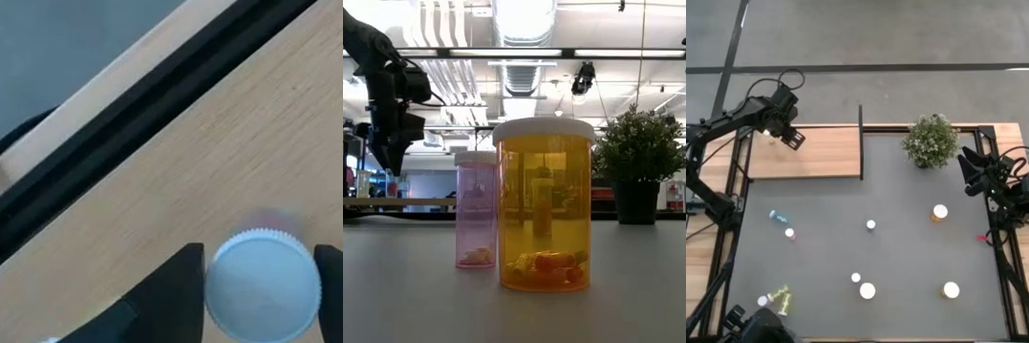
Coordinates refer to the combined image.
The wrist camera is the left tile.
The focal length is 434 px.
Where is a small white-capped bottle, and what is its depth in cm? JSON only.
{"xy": [260, 286], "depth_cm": 9.6}
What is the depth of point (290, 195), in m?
0.161
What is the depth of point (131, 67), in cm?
21.3
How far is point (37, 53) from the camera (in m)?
1.259
